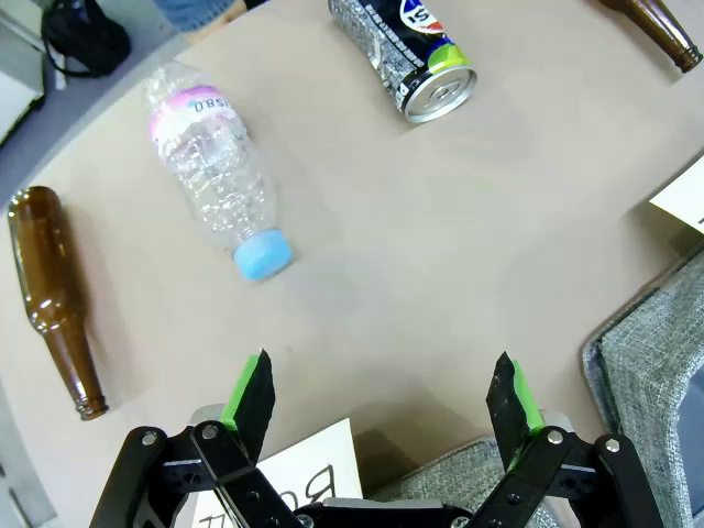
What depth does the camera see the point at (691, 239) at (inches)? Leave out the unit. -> 8.3
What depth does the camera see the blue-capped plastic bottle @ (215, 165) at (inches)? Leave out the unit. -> 8.9
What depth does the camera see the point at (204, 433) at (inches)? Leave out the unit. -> 3.7
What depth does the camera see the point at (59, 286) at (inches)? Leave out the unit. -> 9.7
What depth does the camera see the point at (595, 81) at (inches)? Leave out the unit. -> 9.1
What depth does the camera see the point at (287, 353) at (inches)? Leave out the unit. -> 9.8
